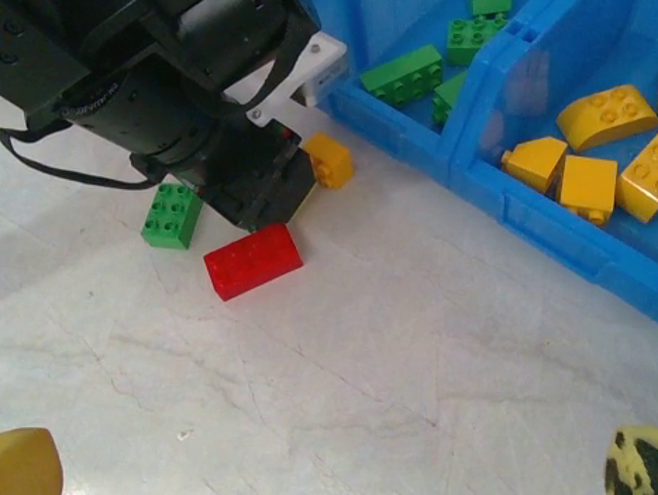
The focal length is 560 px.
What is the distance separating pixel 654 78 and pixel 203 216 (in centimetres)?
36.4

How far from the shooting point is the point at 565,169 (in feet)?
1.192

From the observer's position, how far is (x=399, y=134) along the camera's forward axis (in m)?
0.375

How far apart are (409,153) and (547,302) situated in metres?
0.135

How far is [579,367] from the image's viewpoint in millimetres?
338

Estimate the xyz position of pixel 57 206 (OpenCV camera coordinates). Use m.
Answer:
(-0.230, -0.035, 0.463)

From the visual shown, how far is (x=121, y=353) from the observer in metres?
0.391

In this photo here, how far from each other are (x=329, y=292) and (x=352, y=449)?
0.346 feet

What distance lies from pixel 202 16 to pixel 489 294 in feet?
0.813

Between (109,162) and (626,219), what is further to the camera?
(109,162)

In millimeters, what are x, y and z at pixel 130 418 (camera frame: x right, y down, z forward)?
(-133, 114, 367)

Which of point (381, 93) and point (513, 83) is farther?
point (381, 93)

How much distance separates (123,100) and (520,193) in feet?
0.751

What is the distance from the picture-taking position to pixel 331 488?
0.328 metres

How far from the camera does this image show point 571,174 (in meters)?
0.360

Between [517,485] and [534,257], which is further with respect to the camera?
[534,257]

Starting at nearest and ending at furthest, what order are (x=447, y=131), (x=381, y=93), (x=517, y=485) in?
(x=517, y=485)
(x=447, y=131)
(x=381, y=93)

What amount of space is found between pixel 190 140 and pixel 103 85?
5.7cm

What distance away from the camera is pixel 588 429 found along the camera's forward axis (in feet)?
1.054

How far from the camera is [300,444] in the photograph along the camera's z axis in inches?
13.49

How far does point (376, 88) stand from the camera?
1.388 ft

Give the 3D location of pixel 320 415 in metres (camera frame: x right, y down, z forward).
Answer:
(-0.005, 0.106, 0.349)

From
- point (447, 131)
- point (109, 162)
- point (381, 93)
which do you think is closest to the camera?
point (447, 131)
